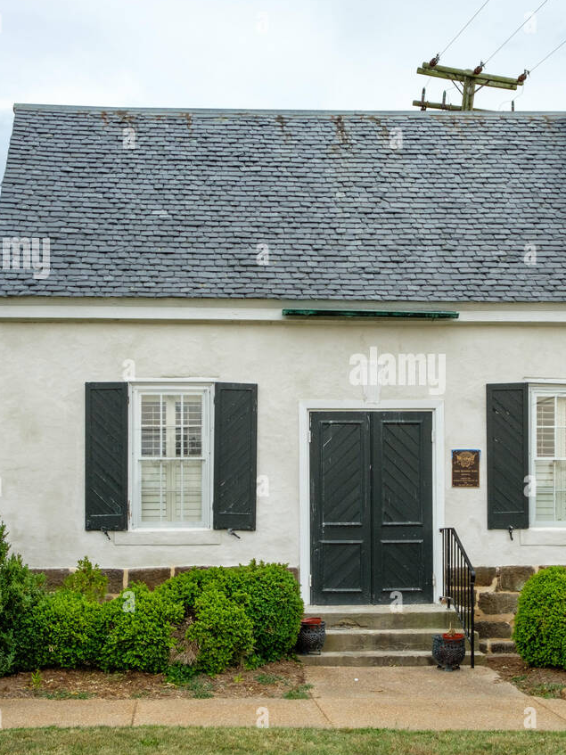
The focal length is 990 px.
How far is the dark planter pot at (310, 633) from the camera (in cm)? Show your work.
Opposite edges: (310, 616), (310, 654)
Physical size ~ 40.2 cm
Apparent size = 654 - 616 = 38 px
Depth = focal length * physical size / apparent size = 990 * 40.2 / 38 = 1047.3 cm
